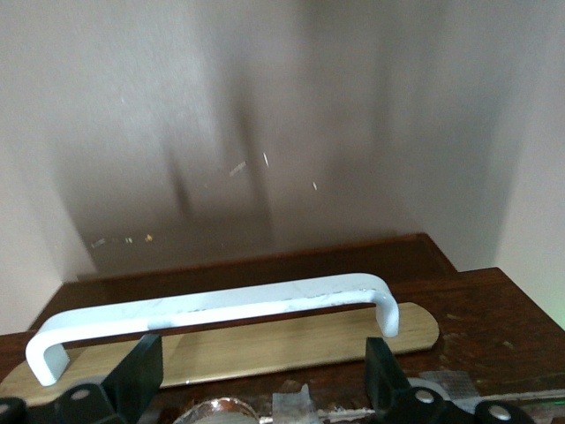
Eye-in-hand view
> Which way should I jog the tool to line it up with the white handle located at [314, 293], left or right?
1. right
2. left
1
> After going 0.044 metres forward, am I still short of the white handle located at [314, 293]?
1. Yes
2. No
2
